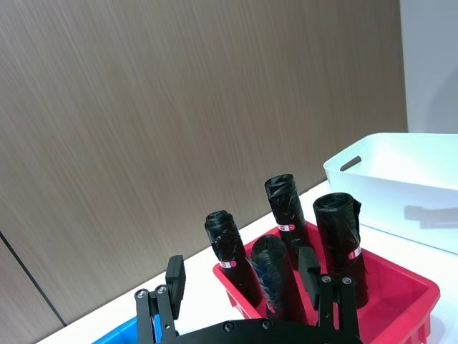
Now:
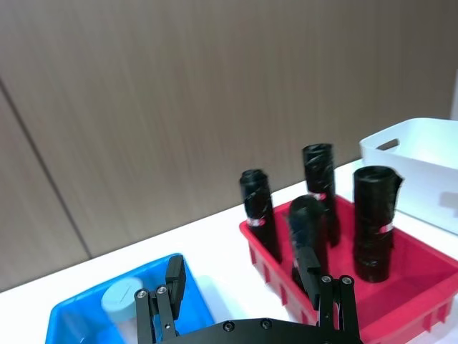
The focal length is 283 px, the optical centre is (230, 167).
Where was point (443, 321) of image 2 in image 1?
[424, 342]
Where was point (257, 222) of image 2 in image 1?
[229, 264]
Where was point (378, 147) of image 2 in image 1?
[341, 167]
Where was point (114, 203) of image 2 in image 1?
[84, 263]
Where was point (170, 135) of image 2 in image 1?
[135, 184]
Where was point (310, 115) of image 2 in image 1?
[274, 144]
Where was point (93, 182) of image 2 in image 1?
[59, 244]
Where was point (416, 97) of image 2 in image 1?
[372, 112]
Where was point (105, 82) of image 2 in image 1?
[61, 142]
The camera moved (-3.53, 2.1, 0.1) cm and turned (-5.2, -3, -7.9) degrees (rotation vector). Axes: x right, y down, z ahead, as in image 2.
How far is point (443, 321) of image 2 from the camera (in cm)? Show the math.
Same point in image 1: (424, 342)
Lens distortion: small
Corrected for the turn = (424, 342) rotated by (5.2, 3, 7.9) degrees = (411, 339)
Shift in x = 411 - 443 = -32 px
Pixels from centre = 411 - 230 = 181 px
Depth = (focal length × move right - pixels from centre × move ahead) / shift = (283 × (-3.53) - 181 × 0.1) / (-32) = (-998.99 - 18.1) / (-32) = -1017.09 / (-32) = 31.8 cm
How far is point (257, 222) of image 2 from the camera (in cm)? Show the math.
Same point in image 1: (229, 264)
Lens distortion: small
Corrected for the turn = (229, 264) rotated by (5.2, 3, 7.9) degrees = (232, 236)
Shift in x = 232 - 257 = -25 px
Pixels from centre = 232 - 230 = 2 px
Depth = (focal length × move right - pixels from centre × move ahead) / shift = (283 × (-3.53) - 2 × 0.1) / (-25) = (-998.99 - 0.2) / (-25) = -999.19 / (-25) = 40.0 cm
